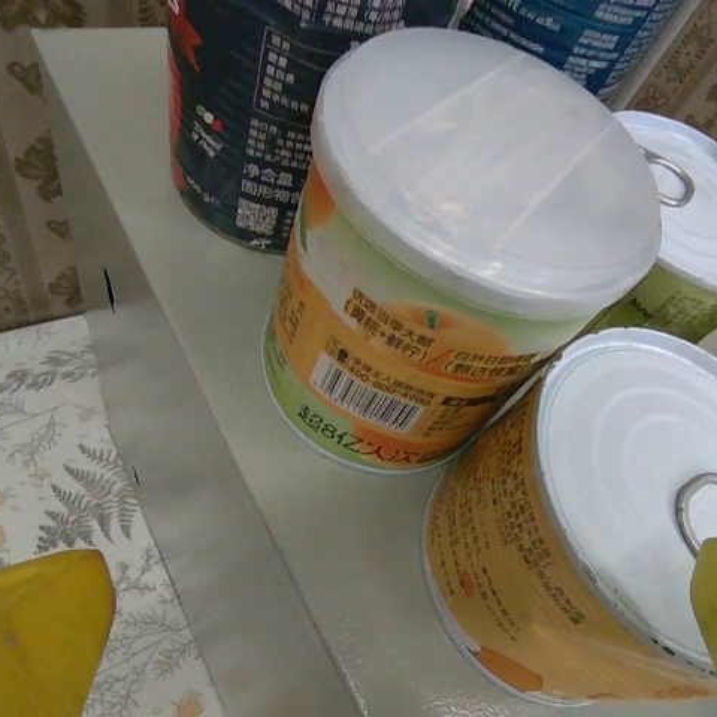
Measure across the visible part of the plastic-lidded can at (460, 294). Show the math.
Real span ≈ 10.5 cm
Opposite edges: (423, 466), (514, 50)
Span in pixels = √((514 − 423)² + (466 − 50)²) = 426 px
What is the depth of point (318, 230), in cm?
11.5
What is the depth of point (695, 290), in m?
0.161
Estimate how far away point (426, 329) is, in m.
0.111
